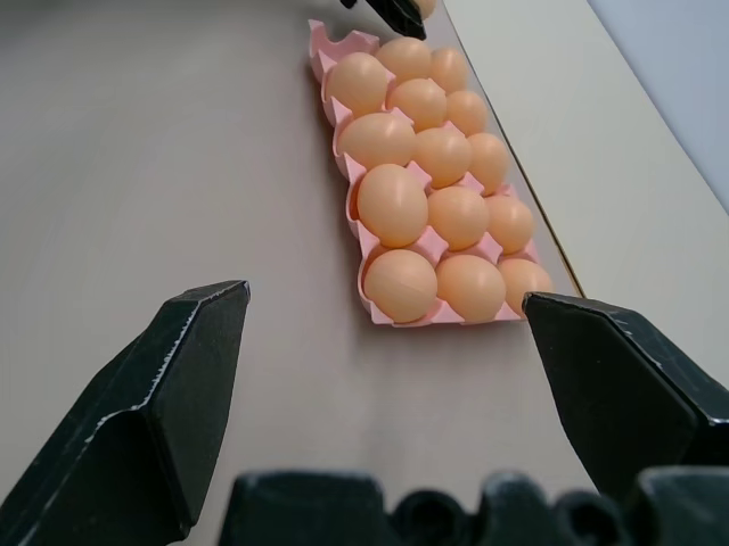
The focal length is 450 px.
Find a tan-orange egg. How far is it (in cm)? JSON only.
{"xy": [401, 283], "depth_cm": 22.0}
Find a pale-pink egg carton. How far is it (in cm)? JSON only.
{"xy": [325, 51], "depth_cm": 31.7}
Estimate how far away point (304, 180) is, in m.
0.271
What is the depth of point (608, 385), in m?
0.072
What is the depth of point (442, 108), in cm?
30.2
